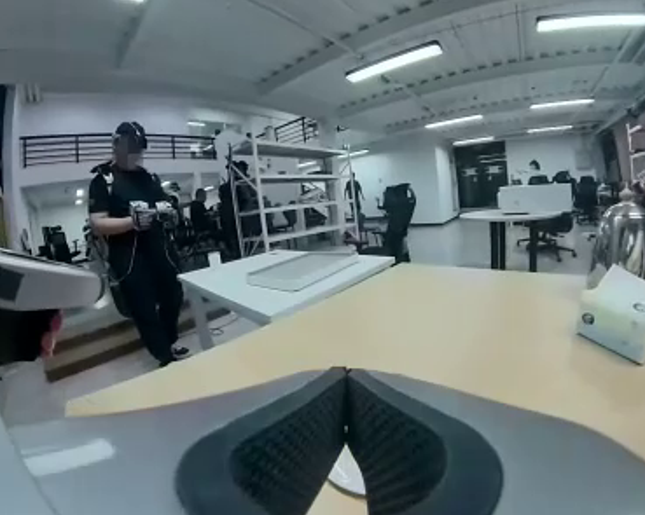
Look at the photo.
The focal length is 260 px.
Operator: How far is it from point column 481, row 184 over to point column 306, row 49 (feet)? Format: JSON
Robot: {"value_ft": 13.2}
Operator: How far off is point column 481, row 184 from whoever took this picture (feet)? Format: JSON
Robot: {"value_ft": 15.0}
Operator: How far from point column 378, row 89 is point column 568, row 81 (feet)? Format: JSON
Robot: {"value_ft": 11.2}
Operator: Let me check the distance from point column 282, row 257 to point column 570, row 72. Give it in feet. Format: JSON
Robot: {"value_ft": 16.8}
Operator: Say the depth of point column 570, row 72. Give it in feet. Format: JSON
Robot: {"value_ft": 8.3}
